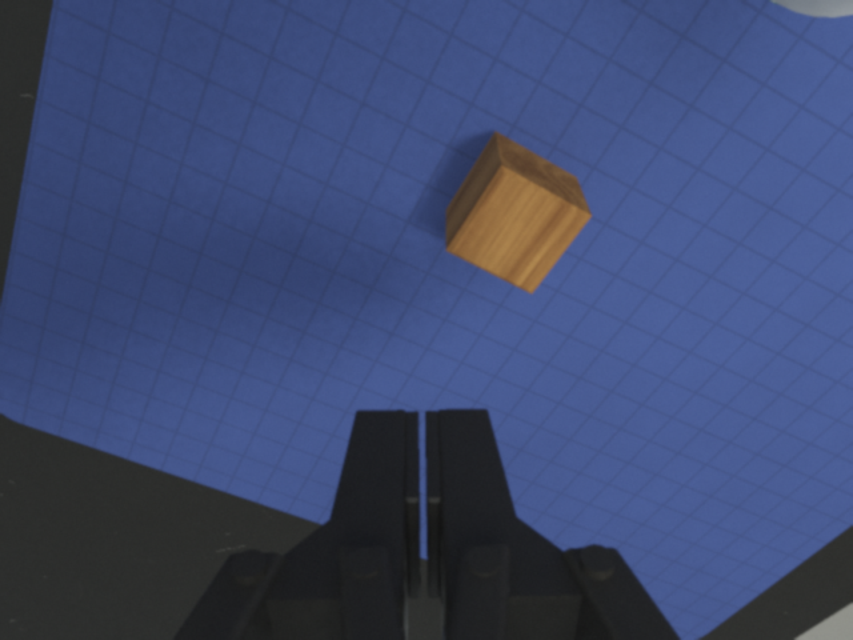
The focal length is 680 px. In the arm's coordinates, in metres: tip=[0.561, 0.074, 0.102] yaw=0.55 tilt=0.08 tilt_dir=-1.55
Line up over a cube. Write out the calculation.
Cube: at (515, 214)
Going straight down, the gripper lands at: (432, 204)
Offset right in the image ≈ 0.023 m
Offset up in the image ≈ 0.011 m
Image right, in the arm's axes = (cos(yaw), sin(yaw)) = (cos(0.55), sin(0.55)) = (0.853, 0.523)
Image up, in the arm's axes = (-sin(yaw), cos(yaw)) = (-0.523, 0.853)
Move = offset right × image right + offset up × image up = 0.023 × (0.853, 0.523) + 0.011 × (-0.523, 0.853) = (0.014, 0.021) m
Target = tip + move = (0.561, 0.074) + (0.014, 0.021) = (0.575, 0.095) m
Length of the move = √(0.014² + 0.021²) = 0.025 m
Lined up before the move (within 0.02 m)? 0.025 ≥ 0.02, so no
